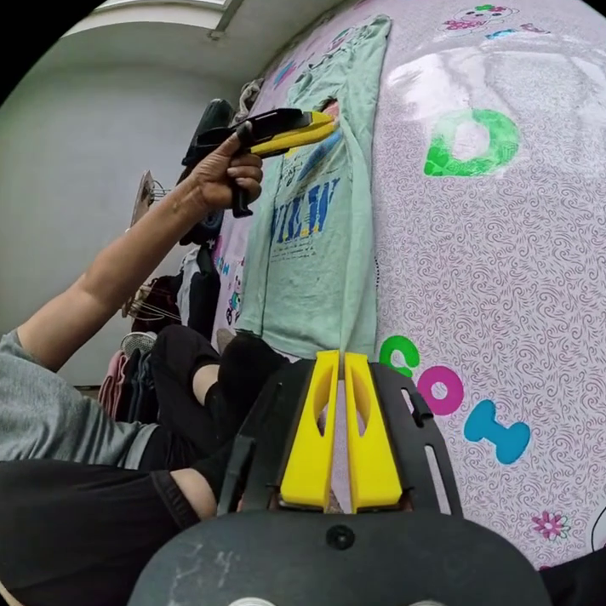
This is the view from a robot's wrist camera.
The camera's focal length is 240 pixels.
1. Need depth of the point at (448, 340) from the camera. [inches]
Looks like 9.7 inches.
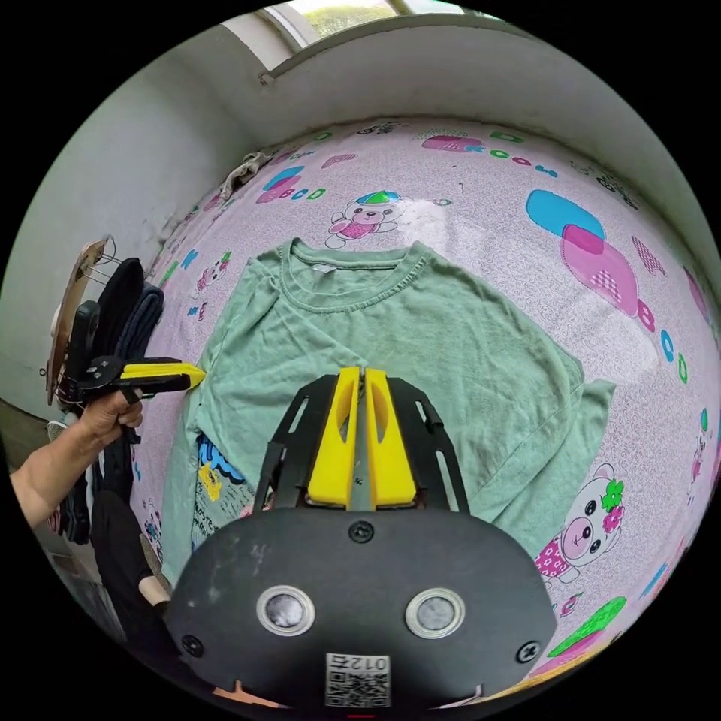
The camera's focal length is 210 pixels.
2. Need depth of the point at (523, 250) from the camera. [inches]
Looks like 11.6 inches.
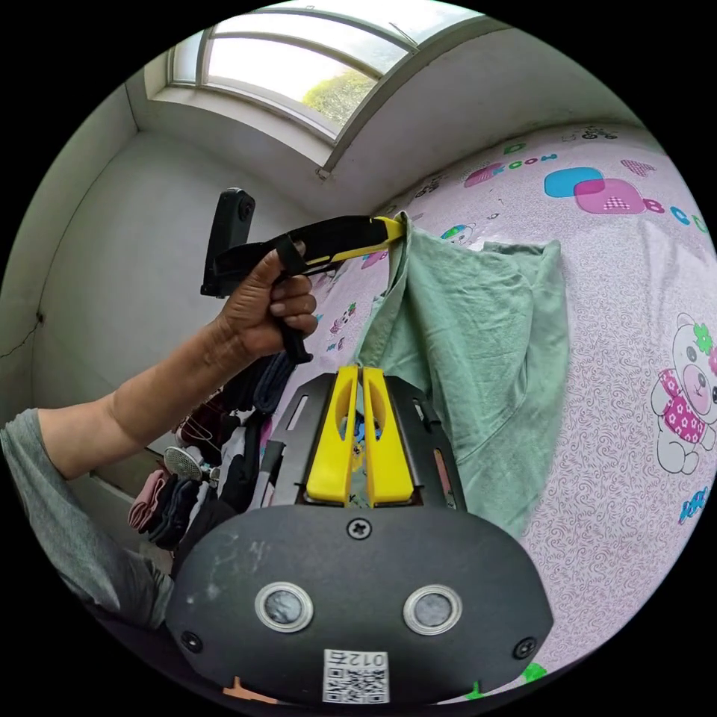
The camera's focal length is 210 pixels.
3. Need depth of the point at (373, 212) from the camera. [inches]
Looks like 71.7 inches.
